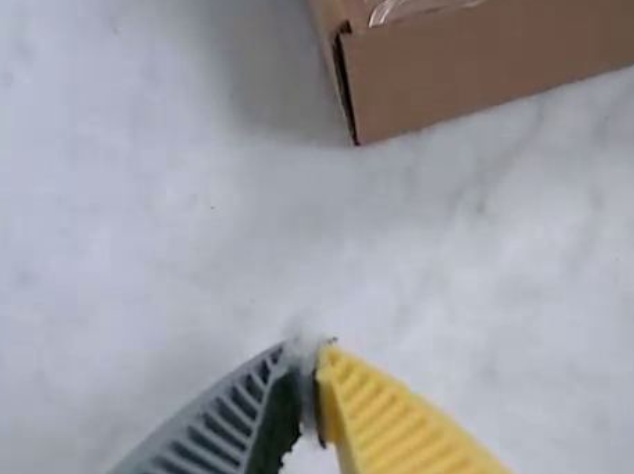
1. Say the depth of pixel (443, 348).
Maybe 6.3 in.
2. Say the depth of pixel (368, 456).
Maybe 3.9 in.
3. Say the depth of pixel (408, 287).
Maybe 6.6 in.
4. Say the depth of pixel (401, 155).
Maybe 7.2 in.
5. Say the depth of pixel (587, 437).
Maybe 5.8 in.
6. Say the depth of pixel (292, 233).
Maybe 7.0 in.
